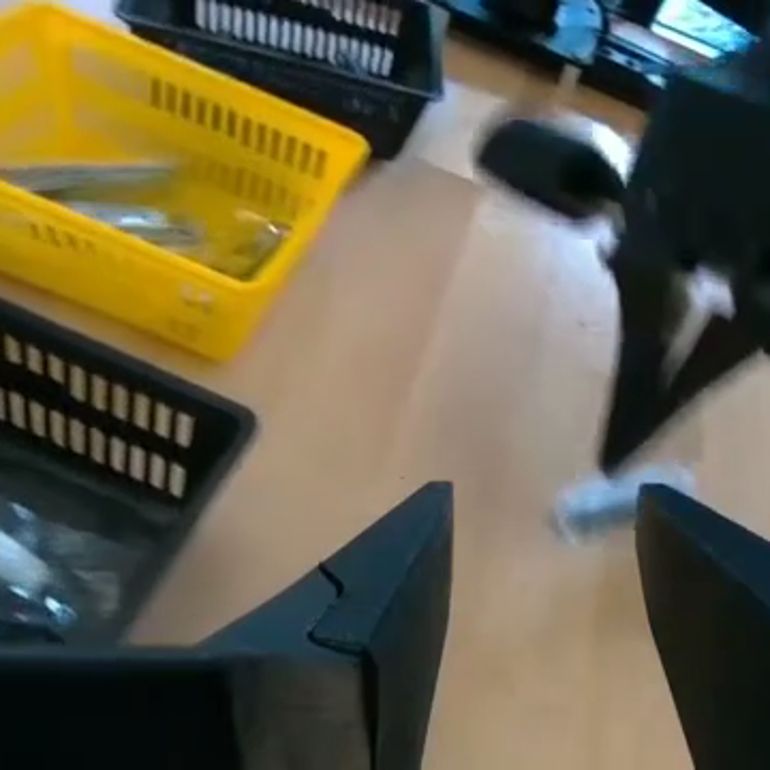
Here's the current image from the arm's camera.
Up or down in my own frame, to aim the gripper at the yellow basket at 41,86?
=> Up.
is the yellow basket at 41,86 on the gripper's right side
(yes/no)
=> No.
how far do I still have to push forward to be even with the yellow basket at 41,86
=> Approx. 8.9 inches.
